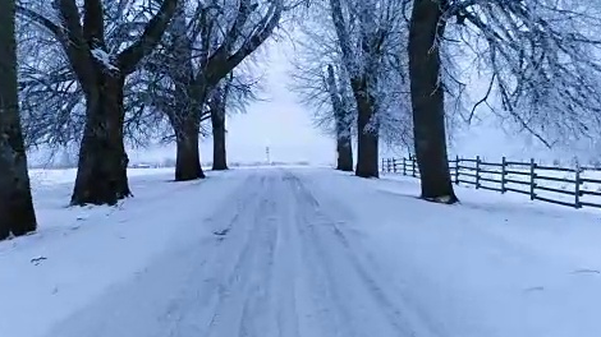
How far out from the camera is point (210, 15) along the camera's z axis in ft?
57.7

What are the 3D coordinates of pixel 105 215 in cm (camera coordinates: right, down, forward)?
(-360, 86, 1166)

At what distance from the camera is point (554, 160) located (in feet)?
48.7

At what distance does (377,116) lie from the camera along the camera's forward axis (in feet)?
80.6

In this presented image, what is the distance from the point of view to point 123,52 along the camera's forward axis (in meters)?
13.0

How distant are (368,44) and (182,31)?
5076mm

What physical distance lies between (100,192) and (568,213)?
30.7 ft

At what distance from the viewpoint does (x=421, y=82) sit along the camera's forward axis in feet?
45.9

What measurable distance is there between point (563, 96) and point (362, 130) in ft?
50.3

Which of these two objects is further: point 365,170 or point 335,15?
point 365,170

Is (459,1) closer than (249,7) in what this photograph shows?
Yes

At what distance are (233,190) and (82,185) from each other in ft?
19.0

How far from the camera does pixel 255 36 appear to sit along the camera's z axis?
56.6 feet

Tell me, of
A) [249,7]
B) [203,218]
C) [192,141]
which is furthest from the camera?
[192,141]

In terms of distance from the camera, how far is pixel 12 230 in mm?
8987

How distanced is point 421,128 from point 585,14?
4.08 meters

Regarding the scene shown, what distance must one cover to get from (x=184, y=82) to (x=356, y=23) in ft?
17.5

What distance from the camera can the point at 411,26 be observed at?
13.9 metres

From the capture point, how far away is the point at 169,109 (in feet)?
60.8

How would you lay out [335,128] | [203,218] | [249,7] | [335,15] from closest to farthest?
[203,218] < [249,7] < [335,15] < [335,128]

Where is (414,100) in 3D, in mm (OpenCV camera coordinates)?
(2486, -1492, 14190)

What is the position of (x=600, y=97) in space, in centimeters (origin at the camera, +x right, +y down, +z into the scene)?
(537, -127, 1188)

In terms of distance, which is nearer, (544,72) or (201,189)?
(544,72)
